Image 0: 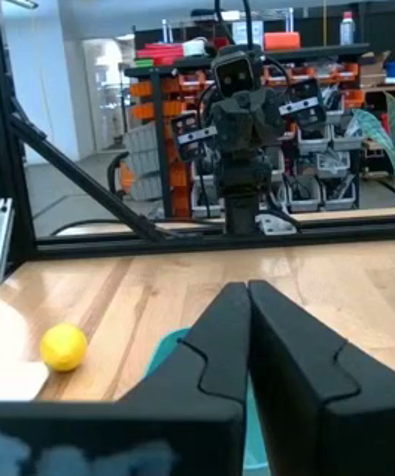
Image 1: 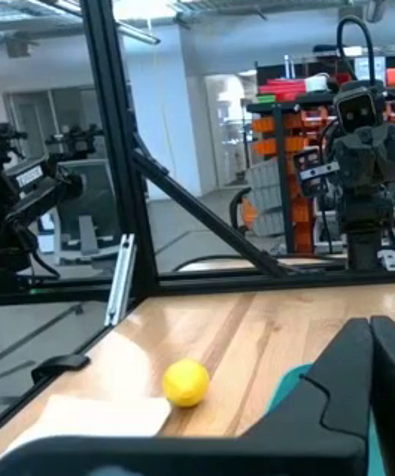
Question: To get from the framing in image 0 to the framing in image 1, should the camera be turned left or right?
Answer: left

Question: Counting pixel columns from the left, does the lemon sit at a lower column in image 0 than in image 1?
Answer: yes

